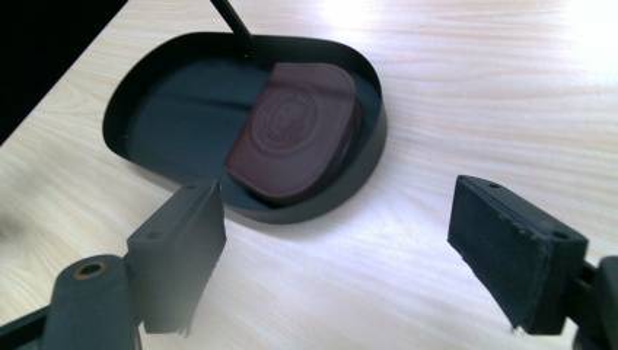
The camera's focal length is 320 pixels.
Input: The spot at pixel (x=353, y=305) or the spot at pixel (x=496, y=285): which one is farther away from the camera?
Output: the spot at pixel (x=353, y=305)
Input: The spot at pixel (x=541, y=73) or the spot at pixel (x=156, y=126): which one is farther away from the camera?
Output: the spot at pixel (x=156, y=126)
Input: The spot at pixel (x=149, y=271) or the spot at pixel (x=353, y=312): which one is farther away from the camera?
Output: the spot at pixel (x=353, y=312)
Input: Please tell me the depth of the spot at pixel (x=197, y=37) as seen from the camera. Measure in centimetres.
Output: 33.5 cm
